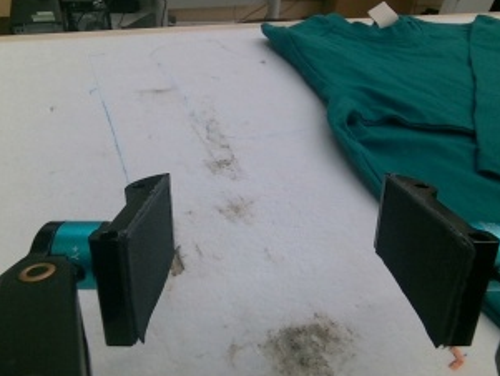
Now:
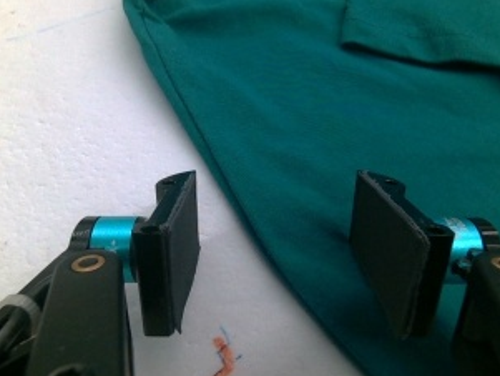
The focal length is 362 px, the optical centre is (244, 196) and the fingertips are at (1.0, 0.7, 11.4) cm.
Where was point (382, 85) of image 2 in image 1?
out of view
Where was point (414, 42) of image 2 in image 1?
out of view
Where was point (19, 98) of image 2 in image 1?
[266, 173]
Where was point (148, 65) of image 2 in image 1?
[351, 166]
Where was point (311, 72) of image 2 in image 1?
[462, 186]
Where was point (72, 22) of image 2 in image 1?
[287, 133]
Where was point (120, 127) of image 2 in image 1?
[338, 199]
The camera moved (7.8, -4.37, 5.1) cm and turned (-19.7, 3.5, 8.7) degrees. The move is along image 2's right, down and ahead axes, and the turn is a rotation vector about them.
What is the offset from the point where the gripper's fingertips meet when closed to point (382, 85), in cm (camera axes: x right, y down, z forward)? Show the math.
Match in image 1: out of view, so can't triangulate
Depth ≈ 14.1 cm
Right of the camera = (x − centre x) × depth / focal length = (382 − 244) × 14.1 / 362 = 5.4 cm
Down from the camera = (y − centre y) × depth / focal length = (85 − 196) × 14.1 / 362 = -4.3 cm
From the fingertips = (right, down, depth) − fingertips = (5.4, -4.3, 14.1) − (1.0, 0.7, 11.4) = (4.4, -5.0, 2.7) cm
Would closing now pinch that exact spot? no
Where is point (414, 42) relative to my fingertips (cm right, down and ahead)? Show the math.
Match in image 1: out of view, so can't triangulate
Depth ≈ 15.2 cm
Right of the camera = (x − centre x) × depth / focal length = (414 − 244) × 15.2 / 362 = 7.1 cm
Down from the camera = (y − centre y) × depth / focal length = (42 − 196) × 15.2 / 362 = -6.5 cm
From the fingertips = (right, down, depth) − fingertips = (7.1, -6.5, 15.2) − (1.0, 0.7, 11.4) = (6.1, -7.2, 3.8) cm
Would closing now pinch that exact spot? no
